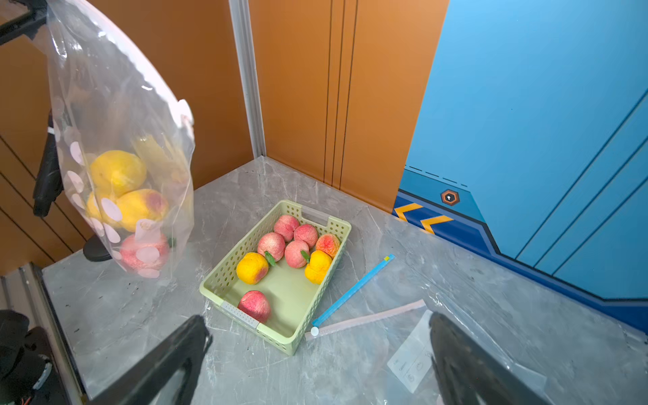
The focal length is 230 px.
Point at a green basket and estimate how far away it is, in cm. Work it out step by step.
Pixel: (293, 294)
Opposite edges: (243, 326), (307, 206)
Size in the image = √((307 - 243)² + (326 - 206)²) = 136 px
Physical size ≈ 30.3 cm
Distance from the camera = focal length · physical size / size in the image = 230 · 30.3 / 136 = 51.2 cm
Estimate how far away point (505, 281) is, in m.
0.546
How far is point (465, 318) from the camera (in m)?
0.475
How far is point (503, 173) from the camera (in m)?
0.514
